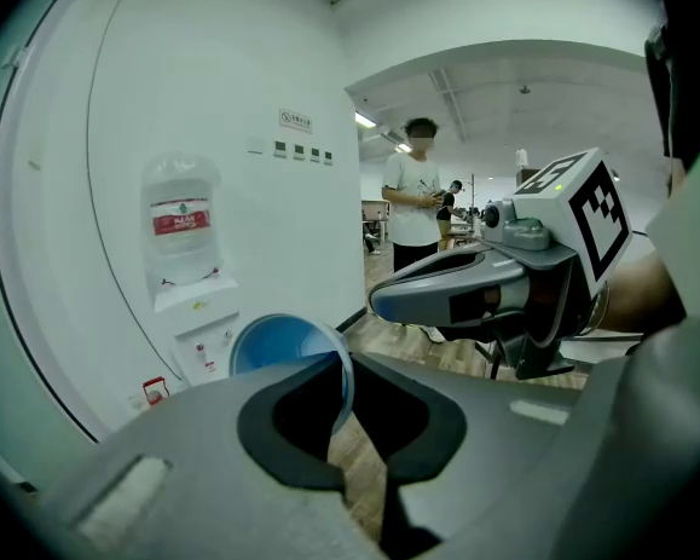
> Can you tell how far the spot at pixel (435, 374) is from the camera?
Looks like 77 millimetres.
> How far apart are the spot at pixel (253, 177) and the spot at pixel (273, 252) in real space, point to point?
Roughly 424 millimetres.
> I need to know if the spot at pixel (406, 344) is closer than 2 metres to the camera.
yes
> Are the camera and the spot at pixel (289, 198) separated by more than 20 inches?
yes
